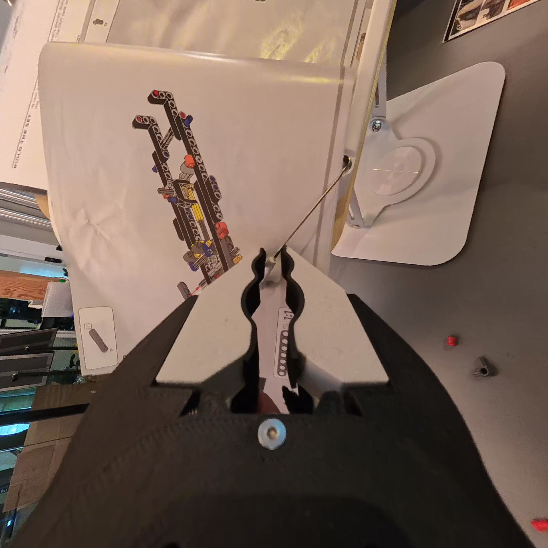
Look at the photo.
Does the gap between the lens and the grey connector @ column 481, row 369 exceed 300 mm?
no
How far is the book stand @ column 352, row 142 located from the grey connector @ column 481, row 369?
From the book stand @ column 352, row 142 to the grey connector @ column 481, row 369 it is 221 mm.
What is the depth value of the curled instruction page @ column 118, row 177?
As far as I can tell, the curled instruction page @ column 118, row 177 is 149 mm from the camera.
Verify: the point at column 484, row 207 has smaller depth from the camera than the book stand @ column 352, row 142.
no
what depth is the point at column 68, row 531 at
The photo places the point at column 68, row 531 at a depth of 38 mm.
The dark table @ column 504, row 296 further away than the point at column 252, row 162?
yes
